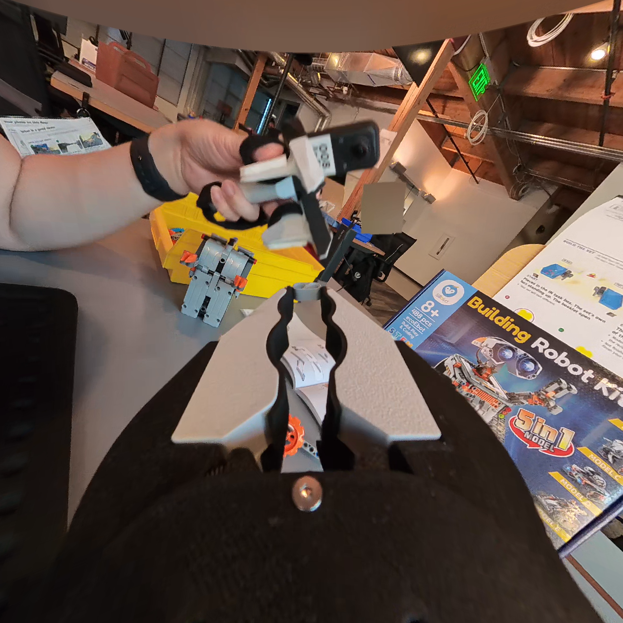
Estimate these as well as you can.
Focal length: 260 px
Straight-line distance, the open booklet near (310,367) to the kit box near (505,371): two hundred sixty-seven millimetres.
Between point (127,436) and the kit box near (505,371), the one lying at greater depth is the kit box near (505,371).
Between the grey table near (118,320) and the yellow bin near (269,269), the object deeper in the scene is the yellow bin.
The open booklet near (310,367) has a depth from the camera of three hundred eighty-five millimetres.
The Euclidean distance from the yellow bin near (269,269) to the grey robot model near (215,279) measures one hundred fifty-two millimetres.
The grey robot model near (215,279) lies at roughly three hundred fifty millimetres from the camera.
